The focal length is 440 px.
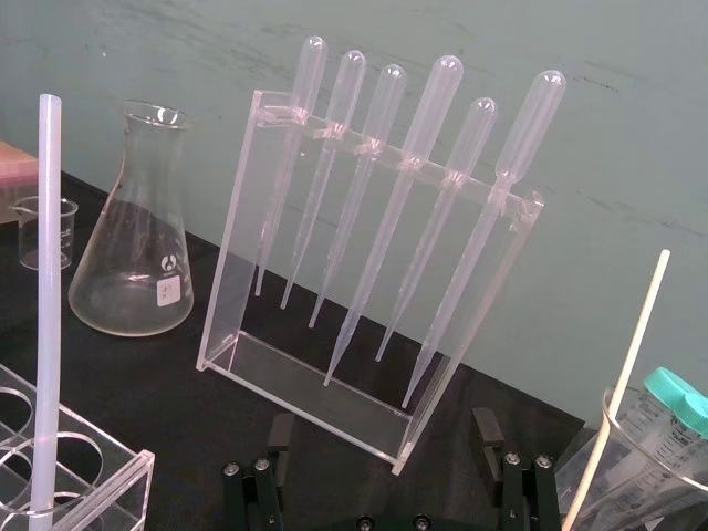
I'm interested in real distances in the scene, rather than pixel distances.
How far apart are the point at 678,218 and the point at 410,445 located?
1.554 feet

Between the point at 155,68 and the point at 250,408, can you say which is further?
the point at 155,68

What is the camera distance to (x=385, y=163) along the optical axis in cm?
22.9

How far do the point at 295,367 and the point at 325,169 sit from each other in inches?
6.30

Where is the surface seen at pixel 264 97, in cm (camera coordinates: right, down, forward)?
(-4.9, -9.2, 22.9)

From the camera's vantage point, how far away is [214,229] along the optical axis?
2.600ft

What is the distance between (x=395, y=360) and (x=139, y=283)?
216mm

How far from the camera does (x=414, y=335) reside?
0.695 meters

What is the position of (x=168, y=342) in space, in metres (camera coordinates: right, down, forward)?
(-0.140, 0.051, 0.320)

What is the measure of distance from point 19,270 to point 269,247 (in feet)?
0.704

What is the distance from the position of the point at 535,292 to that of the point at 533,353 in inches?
3.81

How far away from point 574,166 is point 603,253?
12.2 centimetres

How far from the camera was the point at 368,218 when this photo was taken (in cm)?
65.4

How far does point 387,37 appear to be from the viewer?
0.586 meters

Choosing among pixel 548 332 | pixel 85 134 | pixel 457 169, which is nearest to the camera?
pixel 457 169

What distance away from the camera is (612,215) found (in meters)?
0.554

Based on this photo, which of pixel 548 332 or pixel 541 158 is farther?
pixel 548 332

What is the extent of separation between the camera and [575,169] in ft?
1.818

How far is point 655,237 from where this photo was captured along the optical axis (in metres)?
0.544

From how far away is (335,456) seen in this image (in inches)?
10.97

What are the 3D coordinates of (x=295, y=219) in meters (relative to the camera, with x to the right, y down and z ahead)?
(-0.103, -0.087, 0.719)

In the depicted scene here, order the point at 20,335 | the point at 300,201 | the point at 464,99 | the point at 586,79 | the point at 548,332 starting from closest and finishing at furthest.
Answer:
the point at 20,335
the point at 586,79
the point at 464,99
the point at 548,332
the point at 300,201

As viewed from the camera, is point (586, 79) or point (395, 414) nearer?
point (395, 414)
